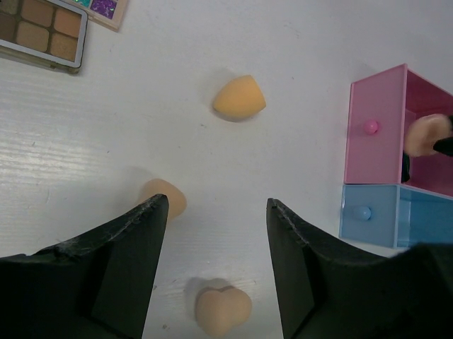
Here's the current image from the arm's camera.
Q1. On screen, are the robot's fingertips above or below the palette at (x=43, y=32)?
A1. below

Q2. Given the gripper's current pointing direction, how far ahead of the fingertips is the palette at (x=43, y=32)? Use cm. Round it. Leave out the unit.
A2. 13

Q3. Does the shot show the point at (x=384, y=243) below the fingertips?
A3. yes

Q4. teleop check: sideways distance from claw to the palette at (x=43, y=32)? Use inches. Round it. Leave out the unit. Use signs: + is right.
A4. -5

